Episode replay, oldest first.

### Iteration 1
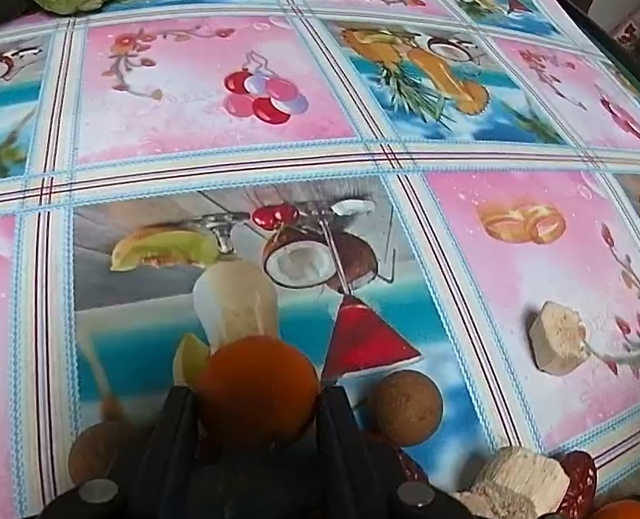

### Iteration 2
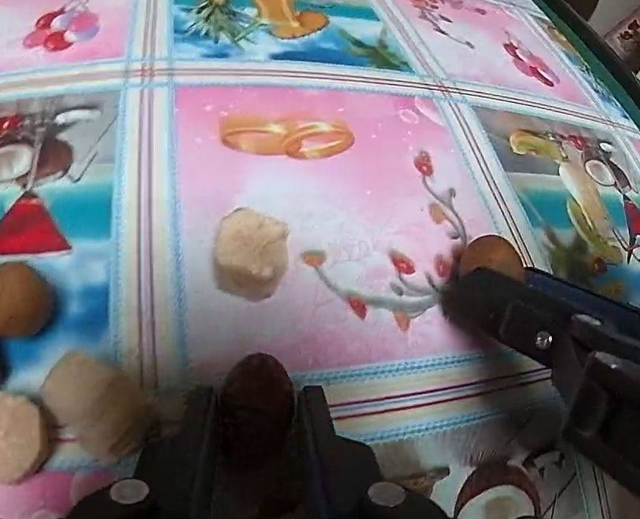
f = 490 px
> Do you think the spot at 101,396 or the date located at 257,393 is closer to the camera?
the spot at 101,396
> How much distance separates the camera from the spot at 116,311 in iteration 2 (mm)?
roughly 132 millimeters
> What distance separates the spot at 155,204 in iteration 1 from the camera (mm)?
roughly 171 millimeters
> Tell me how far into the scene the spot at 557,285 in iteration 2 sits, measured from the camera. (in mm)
roughly 151 millimeters
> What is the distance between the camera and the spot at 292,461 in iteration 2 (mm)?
roughly 121 millimeters
